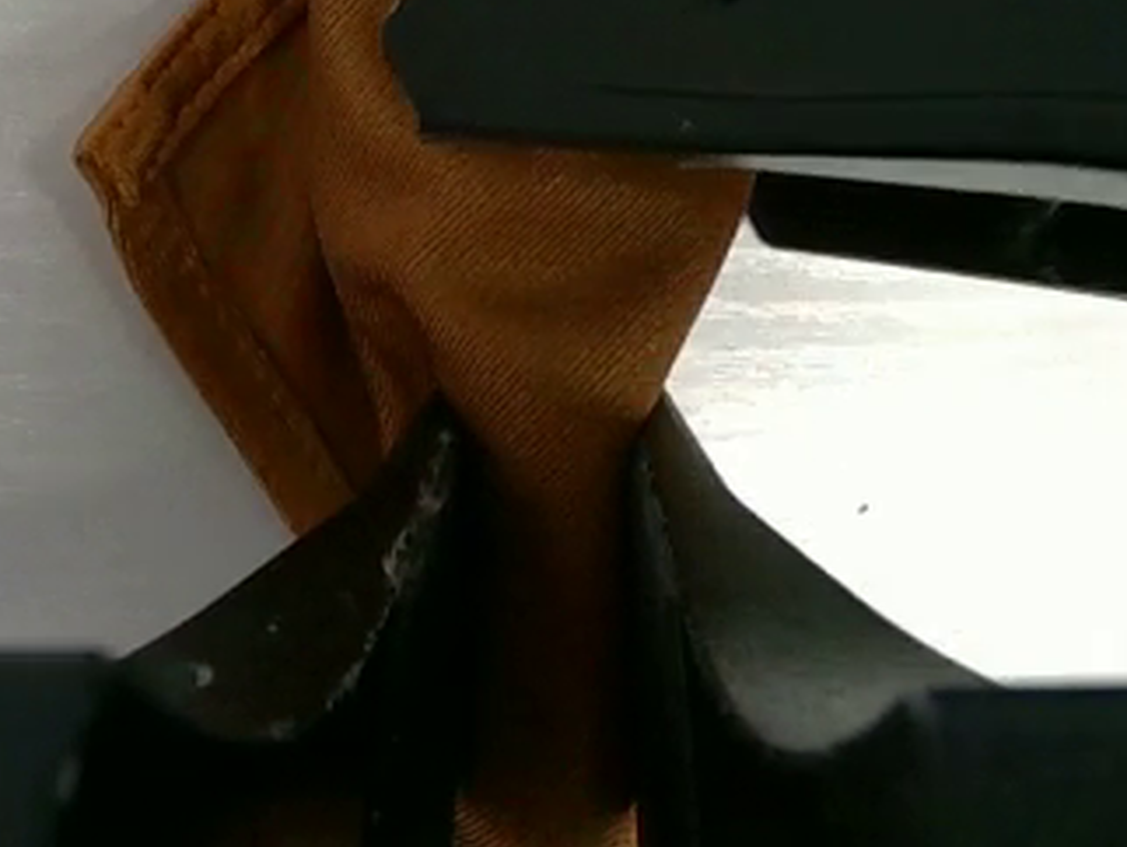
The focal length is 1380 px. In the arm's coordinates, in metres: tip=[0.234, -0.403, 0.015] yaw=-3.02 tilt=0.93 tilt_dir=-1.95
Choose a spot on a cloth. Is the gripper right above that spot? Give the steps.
Cloth: pixel (334, 271)
Where the gripper would land: (489, 399)
Error right in the image ≈ -0.024 m
Error up in the image ≈ 0.018 m
Image right, in the arm's axes = (cos(yaw), sin(yaw)) = (cos(-3.02), sin(-3.02)) = (-0.993, -0.121)
Image up, in the arm's axes = (-sin(yaw), cos(yaw)) = (0.121, -0.993)
Move = error right · image right + error up · image up = -0.024 · (-0.993, -0.121) + 0.018 · (0.121, -0.993) = (0.026, -0.015) m
Target = tip + move = (0.234, -0.403) + (0.026, -0.015) = (0.260, -0.418) m
Length of the move = √(0.026² + (-0.015)²) = 0.030 m
Lined up (within 0.02 m)? 0.030 ≥ 0.02, so no
